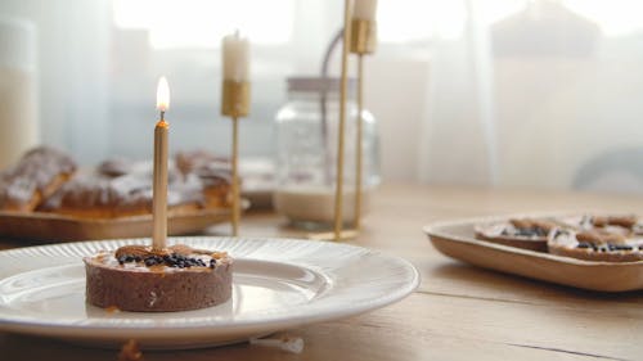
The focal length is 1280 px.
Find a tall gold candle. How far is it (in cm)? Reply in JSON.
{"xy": [234, 103], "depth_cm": 99.5}
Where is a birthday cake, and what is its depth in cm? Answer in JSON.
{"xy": [158, 279], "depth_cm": 71.8}
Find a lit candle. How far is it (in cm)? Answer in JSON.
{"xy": [161, 168], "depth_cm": 74.1}
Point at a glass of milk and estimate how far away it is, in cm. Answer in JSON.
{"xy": [320, 154], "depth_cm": 110.6}
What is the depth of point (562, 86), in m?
1.457
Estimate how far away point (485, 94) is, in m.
1.468
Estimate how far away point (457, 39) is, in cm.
147.9
